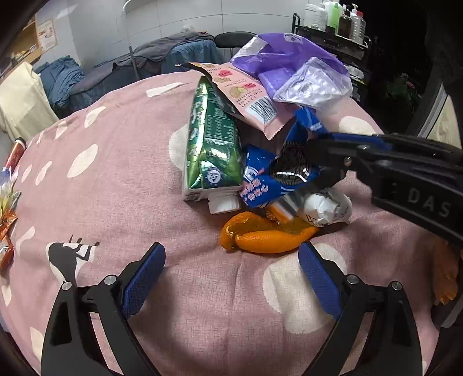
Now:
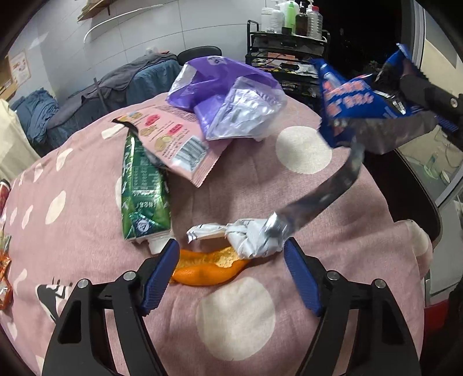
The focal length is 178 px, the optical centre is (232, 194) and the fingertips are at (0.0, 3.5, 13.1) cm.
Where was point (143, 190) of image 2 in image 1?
[217, 140]
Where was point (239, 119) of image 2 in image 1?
[308, 91]
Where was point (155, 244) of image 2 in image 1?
[219, 201]
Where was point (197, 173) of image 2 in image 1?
[268, 128]
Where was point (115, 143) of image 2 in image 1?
[167, 100]
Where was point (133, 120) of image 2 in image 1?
[207, 68]
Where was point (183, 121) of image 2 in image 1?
[253, 81]
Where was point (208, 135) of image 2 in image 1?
[276, 96]
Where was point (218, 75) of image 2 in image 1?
[290, 51]
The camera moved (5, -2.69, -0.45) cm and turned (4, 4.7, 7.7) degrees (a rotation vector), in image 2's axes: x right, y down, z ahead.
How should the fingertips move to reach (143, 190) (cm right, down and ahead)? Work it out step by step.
Same point in image 1: (217, 140)
Lens distortion: too large to triangulate
Estimated depth ~ 14.1 cm
Right of the camera ~ -7.7 cm
Down from the camera ~ -0.3 cm
From the fingertips = (right, down, depth) - fingertips = (-7.7, -0.3, 14.1) - (0.0, 3.5, 13.1) = (-7.7, -3.8, 1.0) cm
Is that point where the fingertips would close? no
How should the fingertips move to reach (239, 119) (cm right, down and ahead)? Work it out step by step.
Same point in image 1: (308, 91)
Lens distortion: too large to triangulate
Estimated depth ~ 13.9 cm
Right of the camera ~ 0.6 cm
Down from the camera ~ -6.2 cm
From the fingertips = (right, down, depth) - fingertips = (0.6, -6.2, 13.9) - (0.0, 3.5, 13.1) = (0.6, -9.7, 0.8) cm
Is that point where the fingertips would close? no
